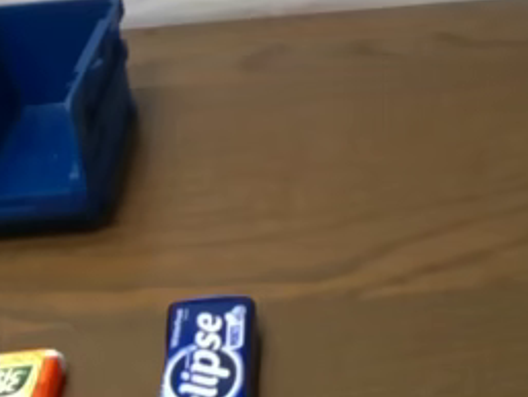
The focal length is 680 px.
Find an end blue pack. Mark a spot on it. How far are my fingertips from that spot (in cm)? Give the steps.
Where the fingertips would meet: at (314, 310), depth ≈ 9.9 cm
End blue pack: at (204, 385), depth ≈ 25.1 cm
Forward = object depth − fingertip depth = 25.1 − 9.9 = 15.2 cm
Right of the fingertips ≈ -4.1 cm
Down from the fingertips ≈ 7.5 cm
Total distance = √(forward² + right² + down²) = √(15.2² + (-4.1)² + 7.5²) = 17.4 cm
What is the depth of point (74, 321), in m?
0.32
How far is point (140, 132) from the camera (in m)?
0.47
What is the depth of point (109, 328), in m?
0.32
